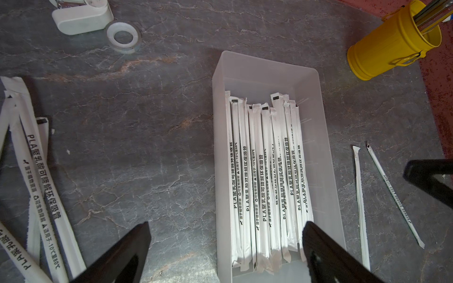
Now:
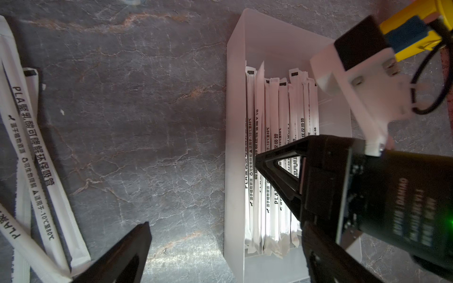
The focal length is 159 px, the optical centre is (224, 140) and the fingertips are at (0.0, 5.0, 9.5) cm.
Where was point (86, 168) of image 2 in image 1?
[88, 200]
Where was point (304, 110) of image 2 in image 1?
[286, 130]
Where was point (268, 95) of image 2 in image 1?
[252, 120]
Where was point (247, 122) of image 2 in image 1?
[234, 146]
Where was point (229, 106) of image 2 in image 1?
[215, 133]
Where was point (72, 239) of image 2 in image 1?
[76, 267]
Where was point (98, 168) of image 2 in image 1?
[99, 199]
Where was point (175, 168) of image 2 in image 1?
[168, 194]
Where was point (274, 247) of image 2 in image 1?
[266, 264]
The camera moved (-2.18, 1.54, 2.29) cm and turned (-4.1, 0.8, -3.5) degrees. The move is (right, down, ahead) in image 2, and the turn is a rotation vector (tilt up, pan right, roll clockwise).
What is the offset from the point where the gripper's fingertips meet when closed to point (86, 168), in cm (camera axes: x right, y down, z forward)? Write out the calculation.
Match in image 1: (88, 200)
Lens distortion: small, but non-square pixels can throw off triangulation
Depth by eye ≈ 16.7 cm
Right of the camera ≈ -14.6 cm
Down from the camera ≈ 2.8 cm
Offset = (right, down, depth) - fingertips = (-14.6, 2.8, 16.7) - (0.0, 5.0, 9.5) = (-14.6, -2.2, 7.2) cm
Between the fingers? no
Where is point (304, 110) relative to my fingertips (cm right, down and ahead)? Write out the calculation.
Match in image 1: (286, 130)
Lens distortion: small
Corrected for the turn = (286, 130) rotated by (4.1, -0.8, 3.5) degrees = (285, 122)
Disparity in x = 285 - 304 = -19 px
Pixels from centre = 285 - 224 = 61 px
Depth = (focal length * move right - pixels from centre * move ahead) / disparity = (159 * (-2.18) - 61 * 2.29) / (-19) = (-346.62 - 139.69) / (-19) = -486.31 / (-19) = 25.6 cm
Right of the camera ≈ 12.8 cm
Down from the camera ≈ -4.5 cm
Offset = (right, down, depth) - fingertips = (12.8, -4.5, 25.6) - (0.0, 5.0, 9.5) = (12.8, -9.5, 16.1) cm
Between the fingers? no
